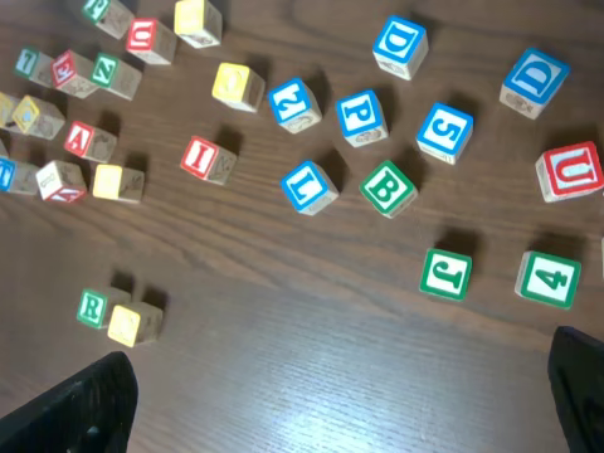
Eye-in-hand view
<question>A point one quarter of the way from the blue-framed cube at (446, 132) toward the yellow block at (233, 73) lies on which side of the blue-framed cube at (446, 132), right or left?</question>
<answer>left</answer>
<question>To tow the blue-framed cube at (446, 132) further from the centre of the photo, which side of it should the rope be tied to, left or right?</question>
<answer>right</answer>
